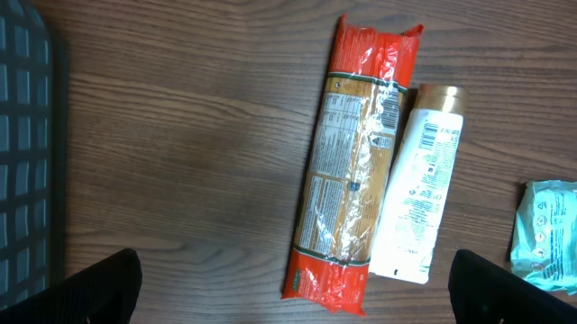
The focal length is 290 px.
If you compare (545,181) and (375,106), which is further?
(545,181)

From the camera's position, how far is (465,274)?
0.086 m

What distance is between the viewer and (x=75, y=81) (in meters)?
0.301

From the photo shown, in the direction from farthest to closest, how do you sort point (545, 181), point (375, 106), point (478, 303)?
point (545, 181)
point (375, 106)
point (478, 303)

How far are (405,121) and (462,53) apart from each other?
0.324 feet

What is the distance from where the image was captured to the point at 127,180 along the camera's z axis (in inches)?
12.35

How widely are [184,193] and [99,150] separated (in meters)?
0.100

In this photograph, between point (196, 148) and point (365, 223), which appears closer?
point (365, 223)

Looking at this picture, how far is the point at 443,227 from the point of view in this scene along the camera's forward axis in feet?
1.105

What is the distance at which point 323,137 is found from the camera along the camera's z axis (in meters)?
0.293

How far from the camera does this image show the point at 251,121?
12.37 inches

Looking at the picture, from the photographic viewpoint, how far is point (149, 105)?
307 millimetres

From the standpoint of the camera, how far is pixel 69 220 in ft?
1.033

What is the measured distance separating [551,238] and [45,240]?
515 mm

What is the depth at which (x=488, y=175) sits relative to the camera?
13.14 inches

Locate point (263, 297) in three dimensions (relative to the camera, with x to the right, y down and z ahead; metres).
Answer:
(-0.029, 0.154, 0.334)

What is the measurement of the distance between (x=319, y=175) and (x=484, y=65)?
224 millimetres

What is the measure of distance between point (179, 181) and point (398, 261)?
9.94 inches

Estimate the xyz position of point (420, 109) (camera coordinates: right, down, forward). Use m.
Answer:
(0.130, -0.053, 0.288)

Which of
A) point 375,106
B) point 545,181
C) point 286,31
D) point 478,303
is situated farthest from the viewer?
point 545,181

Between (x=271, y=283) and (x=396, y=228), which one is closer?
(x=396, y=228)

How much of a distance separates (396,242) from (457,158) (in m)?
0.119

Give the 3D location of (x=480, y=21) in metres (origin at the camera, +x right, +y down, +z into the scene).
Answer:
(0.210, -0.156, 0.317)
